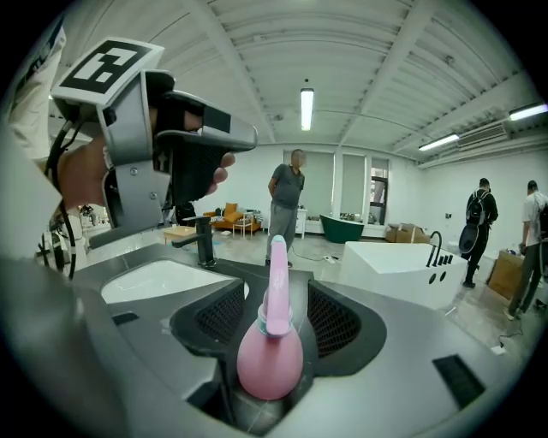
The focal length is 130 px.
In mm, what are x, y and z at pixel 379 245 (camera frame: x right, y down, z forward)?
(1227, 325, 1240)

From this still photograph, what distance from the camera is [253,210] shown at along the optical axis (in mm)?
4049

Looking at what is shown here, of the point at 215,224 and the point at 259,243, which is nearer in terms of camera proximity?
the point at 259,243

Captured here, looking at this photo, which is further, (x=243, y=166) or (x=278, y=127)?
(x=243, y=166)

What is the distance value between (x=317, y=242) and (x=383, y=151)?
3.538 metres

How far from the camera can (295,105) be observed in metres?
2.036

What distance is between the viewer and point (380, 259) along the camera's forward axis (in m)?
0.939

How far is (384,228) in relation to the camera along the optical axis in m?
3.507

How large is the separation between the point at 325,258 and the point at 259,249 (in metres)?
1.355

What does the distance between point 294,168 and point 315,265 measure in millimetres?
1628

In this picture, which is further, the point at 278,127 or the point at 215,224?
the point at 215,224

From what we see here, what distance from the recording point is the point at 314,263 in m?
2.201

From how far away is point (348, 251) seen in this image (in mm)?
1337

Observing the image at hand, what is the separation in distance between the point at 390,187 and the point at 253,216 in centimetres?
441.6

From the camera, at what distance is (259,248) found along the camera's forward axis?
269.0 centimetres

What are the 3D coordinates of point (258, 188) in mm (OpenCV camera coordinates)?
(-507, -942, 4051)

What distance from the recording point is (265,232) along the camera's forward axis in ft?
12.369

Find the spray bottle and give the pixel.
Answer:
[270, 355]
